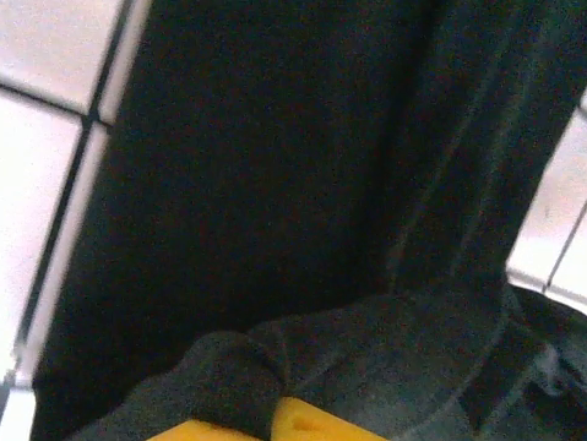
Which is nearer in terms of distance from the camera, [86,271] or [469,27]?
[86,271]

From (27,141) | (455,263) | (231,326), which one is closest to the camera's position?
(27,141)

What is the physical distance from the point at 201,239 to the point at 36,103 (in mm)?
73

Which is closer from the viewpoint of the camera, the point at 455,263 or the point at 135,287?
the point at 135,287

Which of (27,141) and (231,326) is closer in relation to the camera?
(27,141)

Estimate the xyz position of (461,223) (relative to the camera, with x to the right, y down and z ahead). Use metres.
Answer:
(0.083, 0.002, 0.249)

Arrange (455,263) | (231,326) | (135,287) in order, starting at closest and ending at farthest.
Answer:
(135,287) < (231,326) < (455,263)

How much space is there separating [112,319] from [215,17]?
0.112 meters

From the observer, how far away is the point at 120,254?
16.8 cm

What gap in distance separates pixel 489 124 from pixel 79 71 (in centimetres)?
18.7

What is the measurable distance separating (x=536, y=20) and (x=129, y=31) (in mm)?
191

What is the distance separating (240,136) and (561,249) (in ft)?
0.798

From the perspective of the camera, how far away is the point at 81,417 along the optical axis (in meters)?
0.163

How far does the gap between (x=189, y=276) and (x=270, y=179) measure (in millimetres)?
49

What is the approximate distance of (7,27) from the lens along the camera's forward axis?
0.137m

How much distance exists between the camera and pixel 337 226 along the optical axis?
216 mm

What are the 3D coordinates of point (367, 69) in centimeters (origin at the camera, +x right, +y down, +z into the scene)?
(2.9, -6.1, 20.3)

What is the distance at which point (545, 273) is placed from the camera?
0.322 m

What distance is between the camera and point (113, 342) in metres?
0.173

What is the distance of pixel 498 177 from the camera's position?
0.865 ft

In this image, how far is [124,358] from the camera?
0.175m

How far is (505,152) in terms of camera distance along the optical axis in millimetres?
261

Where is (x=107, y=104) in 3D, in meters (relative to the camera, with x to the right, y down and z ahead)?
(-0.061, -0.038, 0.157)
